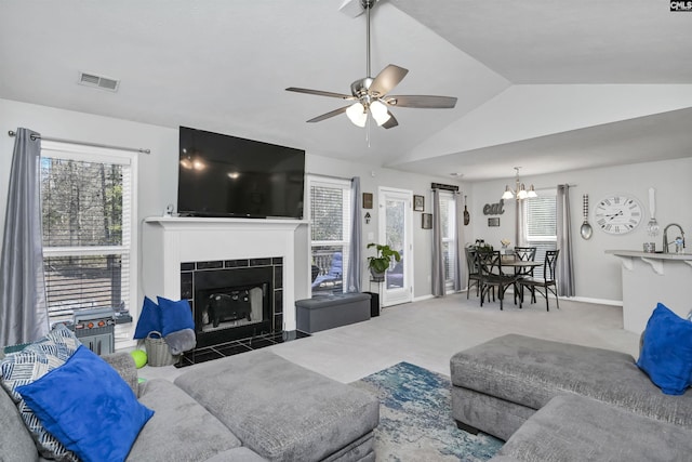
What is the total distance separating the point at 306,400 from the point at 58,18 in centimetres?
293

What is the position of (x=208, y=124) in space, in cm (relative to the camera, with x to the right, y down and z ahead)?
(-152, -117, 413)

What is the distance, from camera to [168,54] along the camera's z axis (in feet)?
9.91

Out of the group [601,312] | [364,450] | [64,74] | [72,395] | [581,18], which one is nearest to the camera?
[72,395]

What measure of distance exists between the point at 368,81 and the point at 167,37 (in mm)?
1656

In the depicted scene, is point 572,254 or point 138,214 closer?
point 138,214

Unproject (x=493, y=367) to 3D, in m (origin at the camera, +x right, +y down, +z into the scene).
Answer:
(0.86, 0.80, 2.19)

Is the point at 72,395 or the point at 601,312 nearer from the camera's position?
the point at 72,395

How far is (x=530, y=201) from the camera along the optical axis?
24.9 feet

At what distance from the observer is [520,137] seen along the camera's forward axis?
4617 millimetres

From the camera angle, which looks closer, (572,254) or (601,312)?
(601,312)

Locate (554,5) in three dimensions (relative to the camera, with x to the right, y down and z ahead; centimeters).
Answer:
(131, -141, 235)

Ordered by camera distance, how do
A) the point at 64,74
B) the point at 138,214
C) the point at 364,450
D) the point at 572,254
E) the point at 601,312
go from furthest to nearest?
the point at 572,254
the point at 601,312
the point at 138,214
the point at 64,74
the point at 364,450

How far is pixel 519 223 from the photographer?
759cm

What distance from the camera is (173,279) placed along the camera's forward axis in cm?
381

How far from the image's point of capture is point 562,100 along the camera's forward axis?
4.23m

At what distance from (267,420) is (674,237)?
7064mm

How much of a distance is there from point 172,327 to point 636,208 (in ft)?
23.4

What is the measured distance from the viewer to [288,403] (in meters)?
1.75

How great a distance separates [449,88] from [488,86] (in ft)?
1.85

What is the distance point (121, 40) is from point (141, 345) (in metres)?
2.80

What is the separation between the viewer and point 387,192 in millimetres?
6488

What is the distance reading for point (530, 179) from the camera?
7.52 metres
